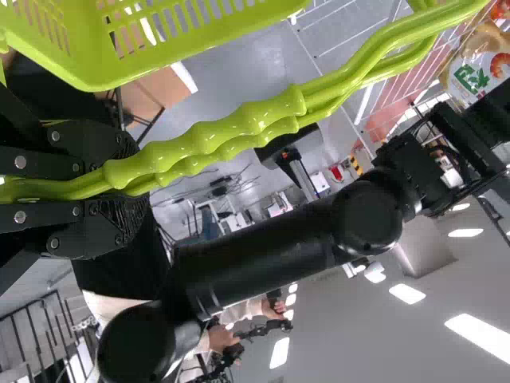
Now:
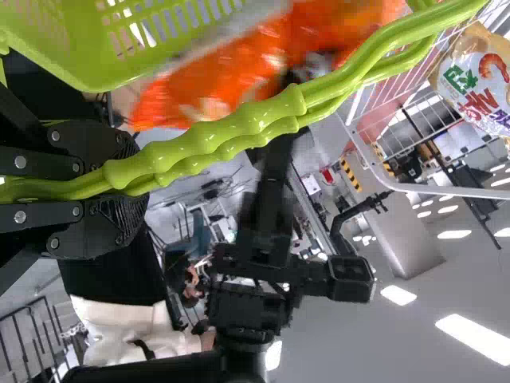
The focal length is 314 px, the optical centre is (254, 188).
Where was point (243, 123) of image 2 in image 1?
moved
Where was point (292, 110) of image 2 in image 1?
moved
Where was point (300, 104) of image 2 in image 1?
moved
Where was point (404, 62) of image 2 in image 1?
moved
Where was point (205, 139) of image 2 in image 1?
moved
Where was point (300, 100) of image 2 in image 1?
moved
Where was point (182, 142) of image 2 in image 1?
moved
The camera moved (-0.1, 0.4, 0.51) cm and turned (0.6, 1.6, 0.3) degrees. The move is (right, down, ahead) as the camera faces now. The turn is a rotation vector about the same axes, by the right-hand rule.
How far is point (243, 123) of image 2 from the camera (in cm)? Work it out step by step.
Match in image 1: it moved, so can't triangulate
Depth ≈ 13.4 cm
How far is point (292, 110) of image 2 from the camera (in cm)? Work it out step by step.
Match in image 1: it moved, so can't triangulate
Depth ≈ 13.7 cm
